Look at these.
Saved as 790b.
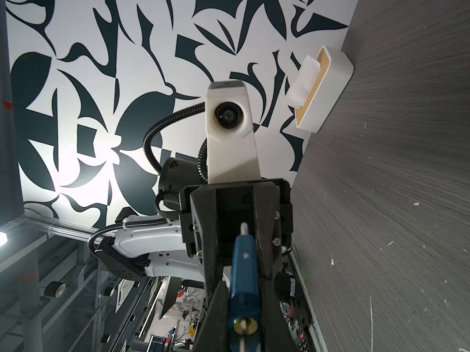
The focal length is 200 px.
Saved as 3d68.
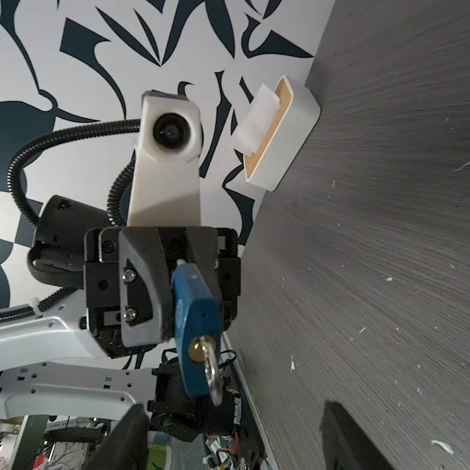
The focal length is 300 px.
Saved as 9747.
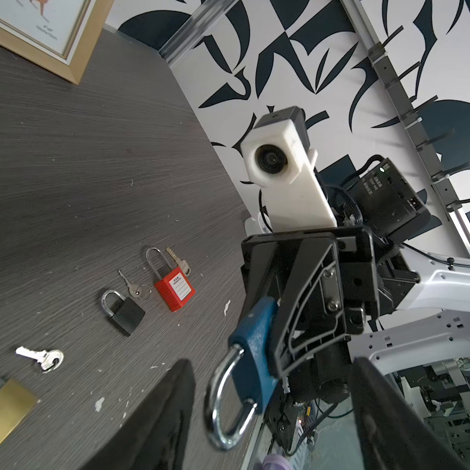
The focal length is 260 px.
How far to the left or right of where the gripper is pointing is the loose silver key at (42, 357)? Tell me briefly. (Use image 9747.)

7.6 inches to the left, more or less.

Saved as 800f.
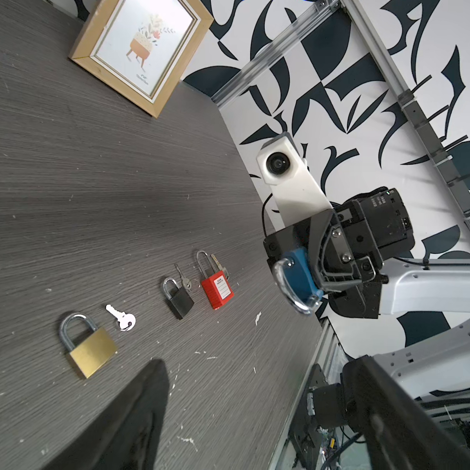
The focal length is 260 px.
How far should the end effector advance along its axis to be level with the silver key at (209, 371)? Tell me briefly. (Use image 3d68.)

0.7 inches from the fingertips.

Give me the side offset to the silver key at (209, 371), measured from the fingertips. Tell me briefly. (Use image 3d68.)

0.3 inches to the left or so.

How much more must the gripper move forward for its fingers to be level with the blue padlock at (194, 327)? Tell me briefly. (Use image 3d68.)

Around 0.9 inches to go.

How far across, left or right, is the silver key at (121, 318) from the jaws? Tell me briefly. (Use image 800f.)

Something like 5.7 inches to the left.

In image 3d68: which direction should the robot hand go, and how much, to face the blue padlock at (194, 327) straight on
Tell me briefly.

Approximately 0.5 inches to the left and 0.6 inches up.

